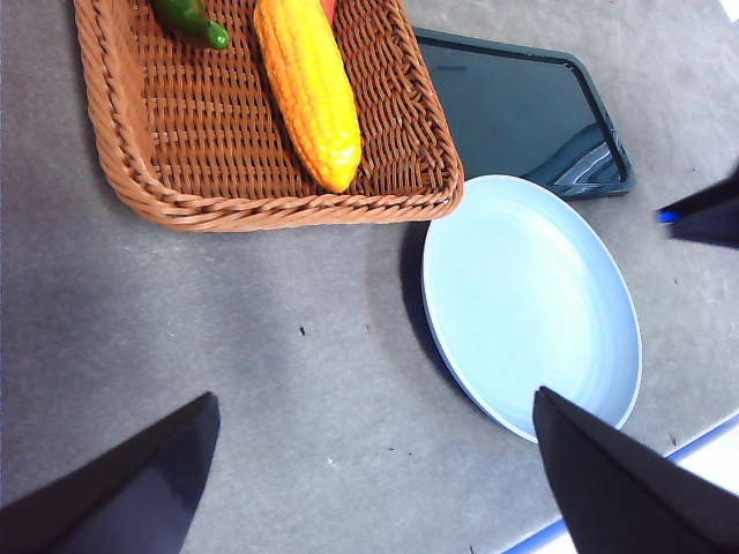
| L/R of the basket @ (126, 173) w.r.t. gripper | left |
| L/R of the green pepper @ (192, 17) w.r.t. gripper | left |
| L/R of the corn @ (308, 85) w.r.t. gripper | left |
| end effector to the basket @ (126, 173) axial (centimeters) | 10.9 |
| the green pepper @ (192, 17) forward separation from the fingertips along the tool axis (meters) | 0.216 |
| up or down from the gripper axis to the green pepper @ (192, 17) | up |
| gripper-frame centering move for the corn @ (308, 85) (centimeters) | left: 4.1, up: 6.8 |
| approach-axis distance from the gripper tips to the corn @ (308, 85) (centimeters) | 22.0 |
